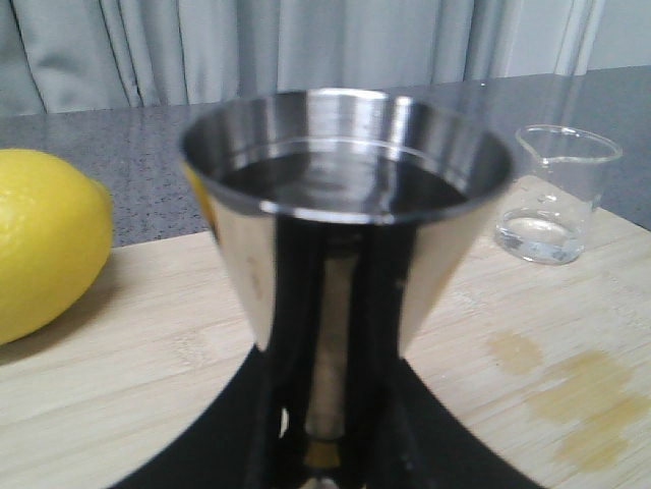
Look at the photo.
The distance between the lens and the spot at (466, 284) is 24.6cm.
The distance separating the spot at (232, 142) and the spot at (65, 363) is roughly 14.1cm.
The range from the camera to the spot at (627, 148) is 50.8cm.
